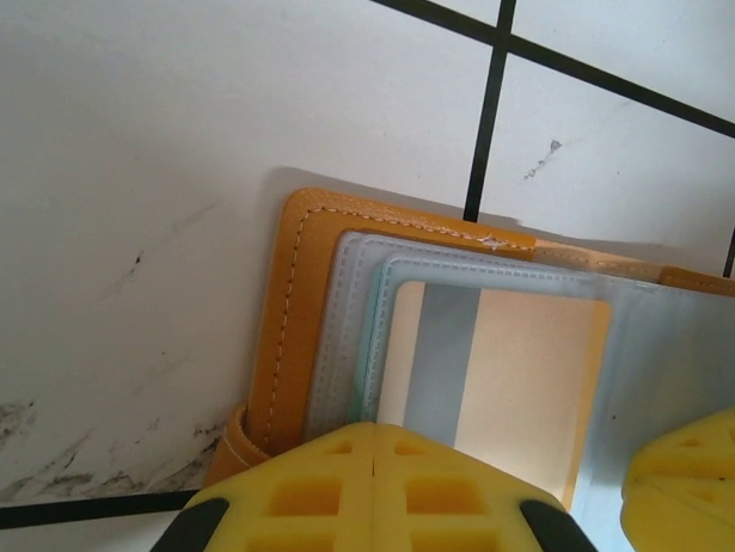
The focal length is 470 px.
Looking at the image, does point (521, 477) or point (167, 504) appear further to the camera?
point (521, 477)

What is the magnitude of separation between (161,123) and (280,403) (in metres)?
0.053

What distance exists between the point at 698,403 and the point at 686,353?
0.058 ft

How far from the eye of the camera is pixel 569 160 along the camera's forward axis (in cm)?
11.3

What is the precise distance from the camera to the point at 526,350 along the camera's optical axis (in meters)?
0.105

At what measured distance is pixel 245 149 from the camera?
83 millimetres

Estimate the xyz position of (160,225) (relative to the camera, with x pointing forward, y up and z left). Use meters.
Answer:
(0.080, 0.009, 0.035)

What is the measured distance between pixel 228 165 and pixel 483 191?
5.5 cm

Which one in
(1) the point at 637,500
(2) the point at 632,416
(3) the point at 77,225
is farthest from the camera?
(2) the point at 632,416

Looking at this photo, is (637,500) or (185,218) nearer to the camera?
(185,218)

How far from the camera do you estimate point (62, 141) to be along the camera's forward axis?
0.236 feet

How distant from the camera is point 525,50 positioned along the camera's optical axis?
0.103m

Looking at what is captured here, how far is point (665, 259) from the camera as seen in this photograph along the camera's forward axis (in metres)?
0.133

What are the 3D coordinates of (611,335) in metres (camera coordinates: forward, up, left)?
(0.114, -0.014, -0.059)

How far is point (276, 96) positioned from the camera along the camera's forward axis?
0.084 meters

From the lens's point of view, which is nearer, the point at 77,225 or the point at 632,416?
the point at 77,225

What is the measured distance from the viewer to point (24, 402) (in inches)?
2.98

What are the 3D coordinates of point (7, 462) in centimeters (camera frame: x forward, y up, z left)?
(7.6, -3.0, 5.9)

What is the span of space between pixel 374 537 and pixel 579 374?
0.074m

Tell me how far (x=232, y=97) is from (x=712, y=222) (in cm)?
13.9

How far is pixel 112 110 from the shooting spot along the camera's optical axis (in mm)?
74

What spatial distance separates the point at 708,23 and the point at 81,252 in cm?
15.8

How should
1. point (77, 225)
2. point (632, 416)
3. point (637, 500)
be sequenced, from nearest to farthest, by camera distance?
point (77, 225) → point (637, 500) → point (632, 416)
